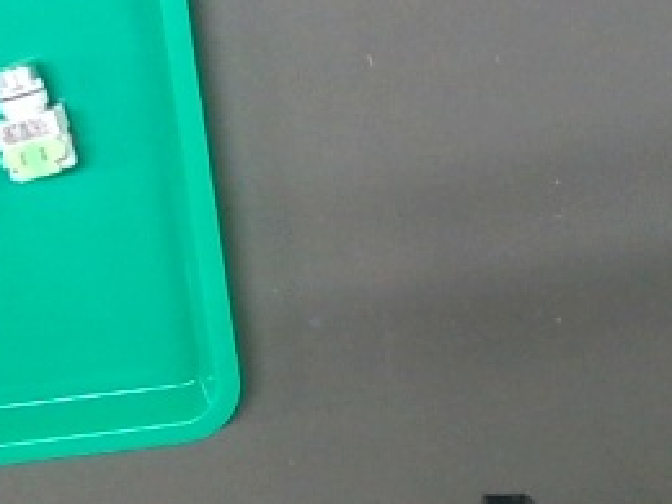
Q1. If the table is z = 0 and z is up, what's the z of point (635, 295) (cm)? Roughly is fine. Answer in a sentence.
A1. Relative to the table, the height of point (635, 295) is 0 centimetres.

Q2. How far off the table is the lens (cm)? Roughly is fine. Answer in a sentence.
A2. The camera is 57 centimetres above the table.

